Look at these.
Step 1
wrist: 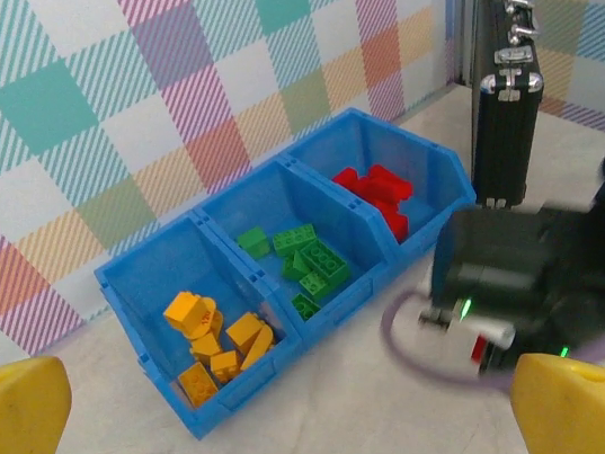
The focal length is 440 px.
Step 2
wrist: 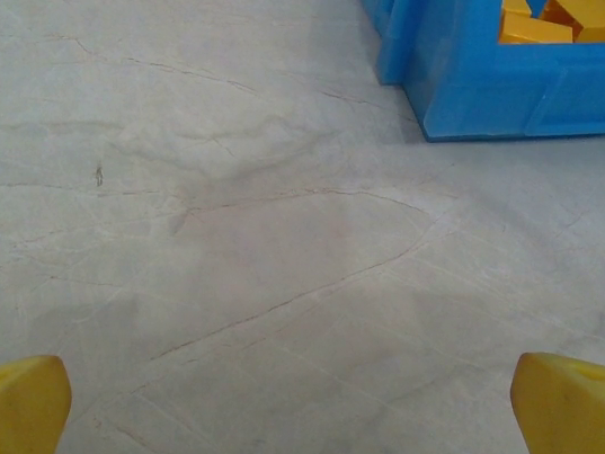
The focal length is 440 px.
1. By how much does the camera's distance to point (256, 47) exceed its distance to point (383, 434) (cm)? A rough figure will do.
About 11 cm.
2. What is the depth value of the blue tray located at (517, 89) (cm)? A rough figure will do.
About 16 cm.
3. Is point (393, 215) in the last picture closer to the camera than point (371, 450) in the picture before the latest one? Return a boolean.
True
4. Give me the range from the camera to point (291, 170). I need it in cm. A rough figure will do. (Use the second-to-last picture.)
About 63 cm.
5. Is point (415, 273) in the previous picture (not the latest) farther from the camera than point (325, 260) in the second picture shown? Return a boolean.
True
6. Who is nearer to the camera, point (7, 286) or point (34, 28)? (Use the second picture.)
Point (7, 286).
